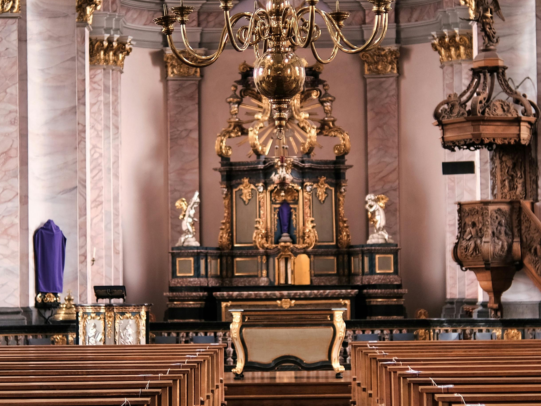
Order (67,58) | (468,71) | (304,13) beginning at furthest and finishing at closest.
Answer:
(468,71) > (67,58) > (304,13)

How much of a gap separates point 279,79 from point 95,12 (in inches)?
382

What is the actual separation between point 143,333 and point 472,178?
7.72 meters

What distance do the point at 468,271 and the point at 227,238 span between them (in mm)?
6272

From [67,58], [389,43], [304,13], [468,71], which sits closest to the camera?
[304,13]

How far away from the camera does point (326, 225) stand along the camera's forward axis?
2710 centimetres

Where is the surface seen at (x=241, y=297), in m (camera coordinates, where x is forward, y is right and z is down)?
(25.03, -0.54, 1.75)

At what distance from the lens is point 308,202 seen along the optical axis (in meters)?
26.8

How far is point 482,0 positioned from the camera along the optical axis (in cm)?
1965

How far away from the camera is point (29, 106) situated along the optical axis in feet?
61.7

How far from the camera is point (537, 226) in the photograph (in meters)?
18.3

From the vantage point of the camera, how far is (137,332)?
656 inches

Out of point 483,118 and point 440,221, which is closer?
point 483,118

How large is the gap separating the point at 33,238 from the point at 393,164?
38.7 ft

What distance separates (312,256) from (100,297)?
8.24 m

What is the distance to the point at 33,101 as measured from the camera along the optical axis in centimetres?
1919

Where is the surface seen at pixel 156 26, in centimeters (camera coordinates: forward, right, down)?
(2827, -238, -370)

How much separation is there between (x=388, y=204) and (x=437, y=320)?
1078 cm

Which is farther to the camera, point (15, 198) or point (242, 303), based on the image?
point (242, 303)

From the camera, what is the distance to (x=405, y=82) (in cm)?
2801

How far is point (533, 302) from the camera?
19.1m

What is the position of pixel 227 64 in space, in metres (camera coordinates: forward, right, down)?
(28.31, -0.90, -2.91)

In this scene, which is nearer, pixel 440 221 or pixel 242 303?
pixel 242 303
